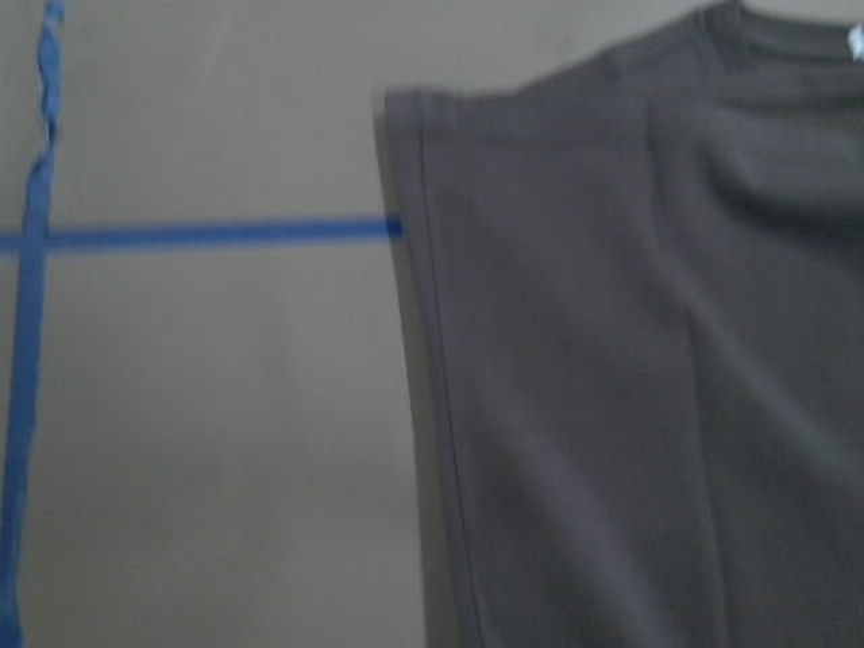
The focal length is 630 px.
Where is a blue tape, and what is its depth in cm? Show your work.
Position in the image: (274, 230)
Opposite edges: (47, 239), (401, 225)
Size in pixels = √((401 - 47)² + (239 - 225)²) = 354 px
Real size ≈ 13.8 cm
Depth = focal length × real size / size in pixels = 630 × 13.8 / 354 = 24.6 cm
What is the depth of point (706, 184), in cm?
27.6
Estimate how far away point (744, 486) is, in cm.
24.6
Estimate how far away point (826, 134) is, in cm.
28.9
